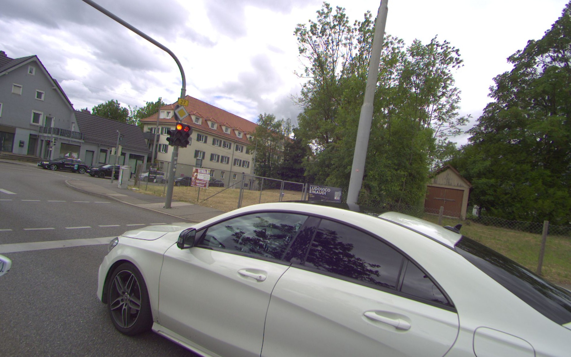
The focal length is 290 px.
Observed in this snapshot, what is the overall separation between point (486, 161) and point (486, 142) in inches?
91.5

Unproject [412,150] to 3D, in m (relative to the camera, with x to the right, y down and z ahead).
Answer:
(5.04, -1.38, 11.80)

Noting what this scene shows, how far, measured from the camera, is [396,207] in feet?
40.0

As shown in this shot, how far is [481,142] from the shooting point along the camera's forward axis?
22.4 m

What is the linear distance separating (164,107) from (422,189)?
1906 inches

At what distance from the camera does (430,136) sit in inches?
718

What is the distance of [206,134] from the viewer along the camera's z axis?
175 ft

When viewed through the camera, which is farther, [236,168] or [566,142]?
[236,168]

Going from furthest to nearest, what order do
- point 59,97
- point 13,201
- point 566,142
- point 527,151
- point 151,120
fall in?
1. point 151,120
2. point 59,97
3. point 527,151
4. point 566,142
5. point 13,201

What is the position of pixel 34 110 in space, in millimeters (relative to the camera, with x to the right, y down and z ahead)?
(-30406, -8840, 35355)

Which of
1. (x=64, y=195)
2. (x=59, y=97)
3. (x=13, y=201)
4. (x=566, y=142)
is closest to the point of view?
(x=13, y=201)

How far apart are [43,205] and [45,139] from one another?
34.9 meters

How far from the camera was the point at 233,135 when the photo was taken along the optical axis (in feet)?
199

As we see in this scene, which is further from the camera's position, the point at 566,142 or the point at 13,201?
the point at 566,142

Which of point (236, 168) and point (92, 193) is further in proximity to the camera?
point (236, 168)

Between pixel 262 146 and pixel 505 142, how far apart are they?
28.3m

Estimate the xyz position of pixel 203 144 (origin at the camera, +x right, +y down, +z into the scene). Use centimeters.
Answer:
(-1513, -738, 5308)

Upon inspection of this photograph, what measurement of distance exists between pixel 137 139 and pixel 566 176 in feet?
159

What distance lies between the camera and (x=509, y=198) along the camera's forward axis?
19.9m

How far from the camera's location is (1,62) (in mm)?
35775

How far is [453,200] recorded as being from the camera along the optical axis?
21487 millimetres

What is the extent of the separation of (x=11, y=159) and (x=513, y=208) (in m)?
48.1

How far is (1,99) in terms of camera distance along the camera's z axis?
32.7 m
